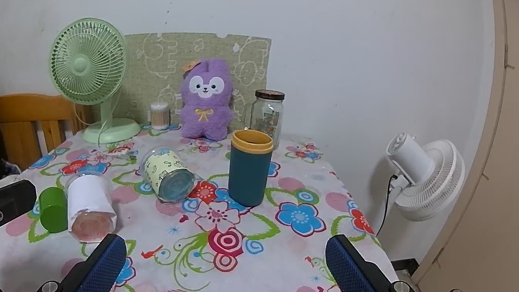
Measuring horizontal pixel position from the image's left edge, is the green desk fan nearer to that edge than the purple plush toy? -> yes
Consider two statements: the purple plush toy is to the right of the green desk fan, and the purple plush toy is to the left of the green desk fan. Which statement fails, the first claim or the second claim? -> the second claim
